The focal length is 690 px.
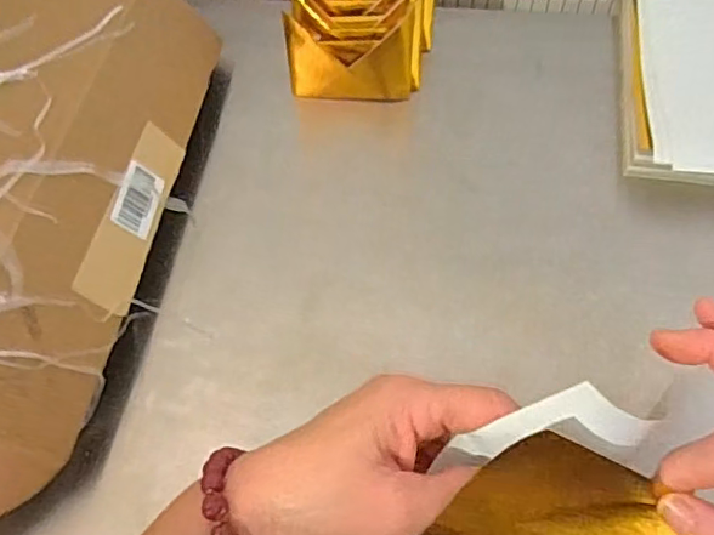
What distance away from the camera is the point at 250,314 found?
0.462m

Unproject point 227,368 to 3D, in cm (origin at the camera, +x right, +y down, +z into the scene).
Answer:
(-8.3, 6.4, 44.4)

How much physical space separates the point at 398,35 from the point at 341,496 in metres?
0.364

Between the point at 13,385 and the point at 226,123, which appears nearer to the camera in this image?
the point at 13,385

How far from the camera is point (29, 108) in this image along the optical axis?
437 mm

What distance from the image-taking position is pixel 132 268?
451 millimetres

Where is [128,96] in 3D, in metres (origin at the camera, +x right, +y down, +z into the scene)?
(-0.158, -0.118, 0.470)

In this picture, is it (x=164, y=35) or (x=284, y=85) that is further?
(x=284, y=85)

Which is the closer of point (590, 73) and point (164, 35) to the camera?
point (164, 35)

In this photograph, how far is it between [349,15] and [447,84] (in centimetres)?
9.8

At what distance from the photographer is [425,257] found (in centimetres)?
47.9

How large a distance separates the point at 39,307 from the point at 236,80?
283mm

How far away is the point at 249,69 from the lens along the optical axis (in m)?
0.594

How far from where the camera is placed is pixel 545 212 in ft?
1.616

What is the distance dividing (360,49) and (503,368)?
0.264 metres

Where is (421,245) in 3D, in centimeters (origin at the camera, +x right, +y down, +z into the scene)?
(4.5, -1.6, 48.4)

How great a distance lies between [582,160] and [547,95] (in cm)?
6.9

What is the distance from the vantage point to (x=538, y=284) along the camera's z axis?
466 mm

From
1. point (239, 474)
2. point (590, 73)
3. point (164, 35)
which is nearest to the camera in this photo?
point (239, 474)

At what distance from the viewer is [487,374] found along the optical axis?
0.434 m

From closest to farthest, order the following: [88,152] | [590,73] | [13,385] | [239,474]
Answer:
[239,474] < [13,385] < [88,152] < [590,73]

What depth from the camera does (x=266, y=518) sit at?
293 millimetres

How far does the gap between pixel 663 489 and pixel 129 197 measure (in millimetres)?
353
